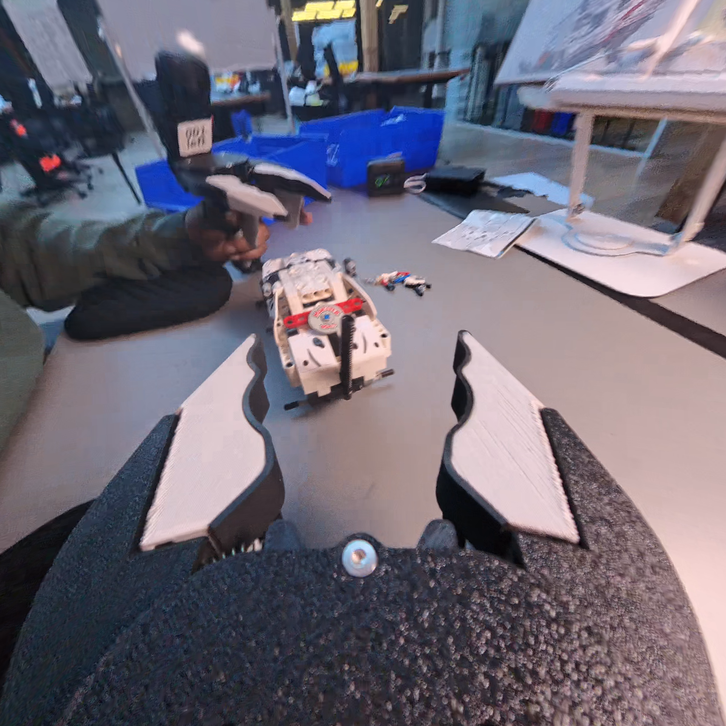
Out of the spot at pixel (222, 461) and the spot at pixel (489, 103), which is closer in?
Going with the spot at pixel (222, 461).
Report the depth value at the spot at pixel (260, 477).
Approximately 0.2 ft.
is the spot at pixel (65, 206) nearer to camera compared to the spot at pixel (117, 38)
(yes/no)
no
